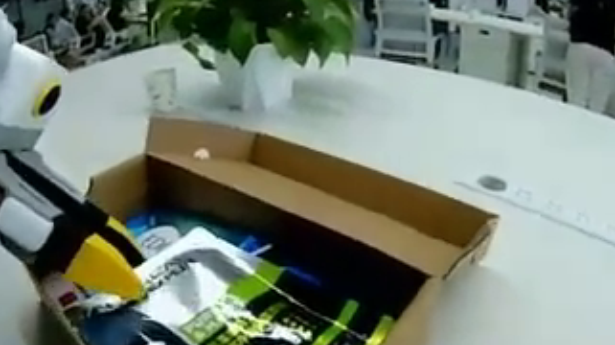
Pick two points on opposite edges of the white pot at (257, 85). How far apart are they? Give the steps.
Real size ~ 14.2 cm
Edge pixels: (220, 85), (294, 71)
Size in pixels = sqrt((294 - 220)**2 + (85 - 71)**2) = 75 px
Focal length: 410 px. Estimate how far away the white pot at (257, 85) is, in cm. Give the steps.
Depth = focal length * real size / size in pixels = 410 * 14.2 / 75 = 77.6 cm
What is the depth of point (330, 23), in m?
0.62
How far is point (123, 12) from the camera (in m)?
5.50
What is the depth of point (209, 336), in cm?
20.8
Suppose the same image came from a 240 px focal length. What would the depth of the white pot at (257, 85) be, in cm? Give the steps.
Depth = focal length * real size / size in pixels = 240 * 14.2 / 75 = 45.4 cm
